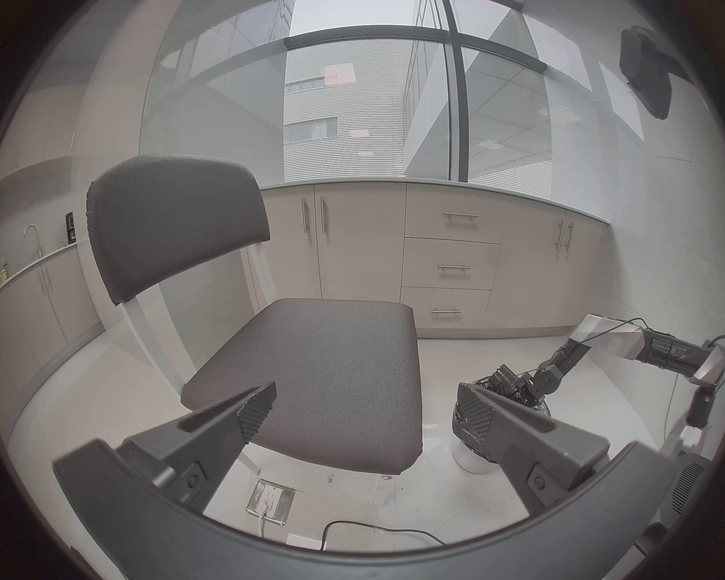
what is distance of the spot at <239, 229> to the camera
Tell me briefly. Roughly 36.6 cm.
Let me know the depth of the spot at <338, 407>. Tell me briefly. The camera is 22.1 cm from the spot at <338, 407>.
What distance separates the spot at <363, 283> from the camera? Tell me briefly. Maybe 89.0 cm.
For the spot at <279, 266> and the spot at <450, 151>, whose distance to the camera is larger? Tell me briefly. That's the spot at <450, 151>.
